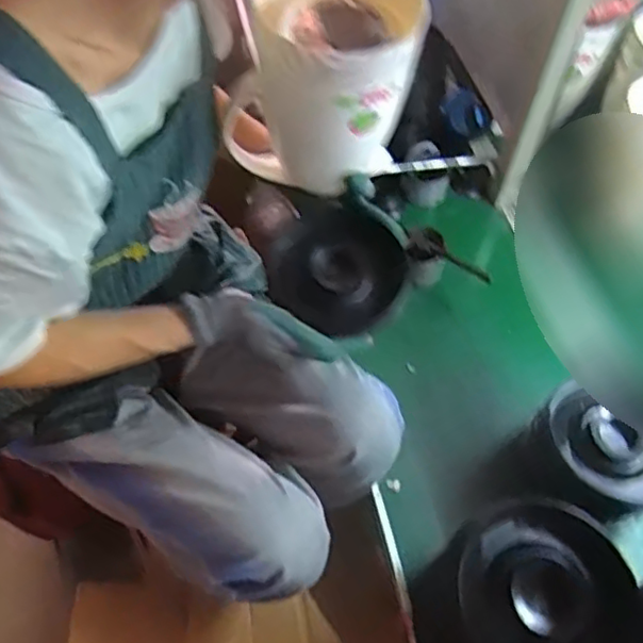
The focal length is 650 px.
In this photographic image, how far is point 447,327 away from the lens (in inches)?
37.72

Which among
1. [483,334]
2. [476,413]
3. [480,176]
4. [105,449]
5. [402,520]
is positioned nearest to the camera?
[105,449]

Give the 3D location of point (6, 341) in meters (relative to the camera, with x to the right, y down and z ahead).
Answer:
(-0.275, 0.017, 0.570)

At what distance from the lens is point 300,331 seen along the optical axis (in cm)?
62.5

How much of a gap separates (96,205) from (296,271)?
0.248m

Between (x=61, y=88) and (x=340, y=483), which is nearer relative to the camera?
(x=61, y=88)

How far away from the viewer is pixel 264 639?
2.483ft

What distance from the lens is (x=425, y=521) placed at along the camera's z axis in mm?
768

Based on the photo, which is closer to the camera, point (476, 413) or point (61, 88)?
point (61, 88)

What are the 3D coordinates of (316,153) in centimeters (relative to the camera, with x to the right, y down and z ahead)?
(-0.5, -18.3, 71.4)

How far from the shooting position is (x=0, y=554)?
160.5cm

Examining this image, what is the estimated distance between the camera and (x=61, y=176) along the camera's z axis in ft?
1.535

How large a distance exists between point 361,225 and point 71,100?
37.1cm

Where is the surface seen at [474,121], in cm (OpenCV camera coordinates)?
(27.0, -35.3, 115.5)

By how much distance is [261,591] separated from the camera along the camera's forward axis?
2.067 feet

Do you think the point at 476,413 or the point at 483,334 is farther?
the point at 483,334

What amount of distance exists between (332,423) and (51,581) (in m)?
1.197

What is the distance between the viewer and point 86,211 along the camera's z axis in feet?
1.657

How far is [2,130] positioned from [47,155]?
0.111 feet

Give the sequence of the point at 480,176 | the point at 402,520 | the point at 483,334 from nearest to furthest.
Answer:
the point at 402,520 < the point at 483,334 < the point at 480,176

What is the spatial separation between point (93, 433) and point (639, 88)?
0.858 metres

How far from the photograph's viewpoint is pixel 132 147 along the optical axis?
0.573 meters

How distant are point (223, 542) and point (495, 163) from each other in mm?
752
